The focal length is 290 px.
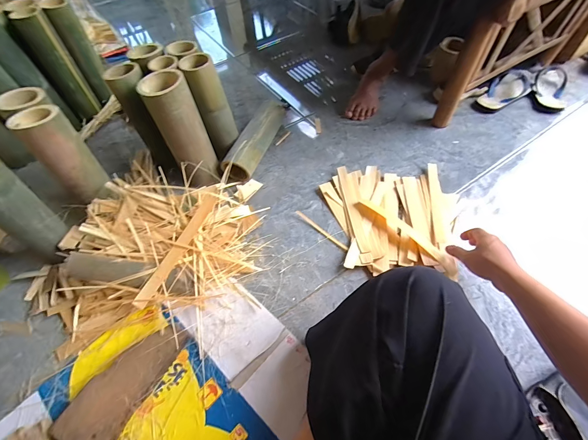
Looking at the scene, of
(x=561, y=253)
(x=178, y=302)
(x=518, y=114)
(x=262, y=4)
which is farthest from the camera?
(x=262, y=4)

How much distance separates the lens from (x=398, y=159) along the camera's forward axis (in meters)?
0.851

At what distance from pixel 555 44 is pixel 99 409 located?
5.154ft

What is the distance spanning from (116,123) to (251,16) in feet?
4.132

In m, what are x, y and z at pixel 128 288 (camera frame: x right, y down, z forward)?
(-0.345, 0.144, 0.614)

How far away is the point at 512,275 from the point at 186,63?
0.772m

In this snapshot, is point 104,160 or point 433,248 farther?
point 104,160

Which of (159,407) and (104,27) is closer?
(159,407)

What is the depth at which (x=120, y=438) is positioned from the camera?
506mm

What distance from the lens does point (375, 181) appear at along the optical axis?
0.781 metres

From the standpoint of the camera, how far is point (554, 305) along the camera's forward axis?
39.8cm

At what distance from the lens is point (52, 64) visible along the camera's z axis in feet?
2.769

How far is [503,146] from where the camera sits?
868 millimetres

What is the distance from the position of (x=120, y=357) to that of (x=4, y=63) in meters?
0.822

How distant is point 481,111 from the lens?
3.142ft

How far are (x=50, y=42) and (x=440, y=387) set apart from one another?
3.863 ft

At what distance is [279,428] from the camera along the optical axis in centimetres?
49.8

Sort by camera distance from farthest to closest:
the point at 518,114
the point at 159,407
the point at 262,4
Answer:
the point at 262,4, the point at 518,114, the point at 159,407

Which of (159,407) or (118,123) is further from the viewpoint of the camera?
(118,123)

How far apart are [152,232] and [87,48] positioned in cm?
66.3

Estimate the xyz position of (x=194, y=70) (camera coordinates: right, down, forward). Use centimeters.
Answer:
(-22.7, -34.1, 67.3)

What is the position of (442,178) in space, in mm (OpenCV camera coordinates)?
(407, -113, 806)

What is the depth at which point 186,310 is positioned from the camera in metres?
0.623
